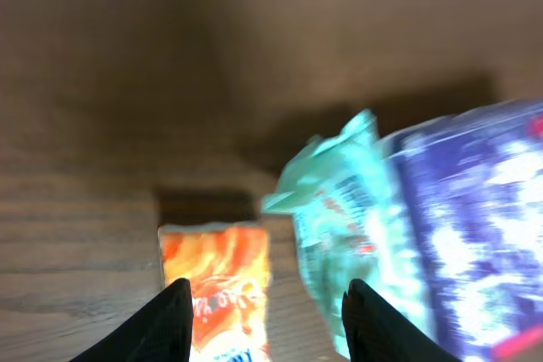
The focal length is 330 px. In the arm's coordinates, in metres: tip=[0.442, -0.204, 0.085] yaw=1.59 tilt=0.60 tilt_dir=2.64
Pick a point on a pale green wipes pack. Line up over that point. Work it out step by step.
Pale green wipes pack: at (338, 194)
Going straight down, the gripper lands at: (225, 261)
Offset right in the picture ≈ 0.050 m
Offset up in the picture ≈ 0.031 m
Picture right, in the arm's axes = (cos(yaw), sin(yaw)) = (cos(1.59), sin(1.59)) = (-0.019, 1.000)
Picture up, in the arm's axes = (-sin(yaw), cos(yaw)) = (-1.000, -0.019)
Move = offset right * picture right + offset up * picture up = 0.050 * (-0.019, 1.000) + 0.031 * (-1.000, -0.019) = (-0.032, 0.049) m
Goal = tip + move = (0.442, -0.204) + (-0.032, 0.049) = (0.410, -0.155) m
Length of the move = sqrt((-0.032)^2 + 0.049^2) = 0.059 m
Lined up before moving (within 0.02 m)? 0.059 >= 0.02, so no
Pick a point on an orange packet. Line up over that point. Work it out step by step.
Orange packet: at (215, 252)
Going straight down, the gripper lands at: (225, 261)
Offset right in the picture ≈ -0.004 m
Offset up in the picture ≈ 0.004 m
Picture right, in the arm's axes = (cos(yaw), sin(yaw)) = (cos(1.59), sin(1.59)) = (-0.019, 1.000)
Picture up, in the arm's axes = (-sin(yaw), cos(yaw)) = (-1.000, -0.019)
Move = offset right * picture right + offset up * picture up = -0.004 * (-0.019, 1.000) + 0.004 * (-1.000, -0.019) = (-0.004, -0.004) m
Goal = tip + move = (0.442, -0.204) + (-0.004, -0.004) = (0.438, -0.208) m
Length of the move = sqrt((-0.004)^2 + (-0.004)^2) = 0.006 m
Lined up before moving (within 0.02 m)? 0.006 < 0.02, so yes
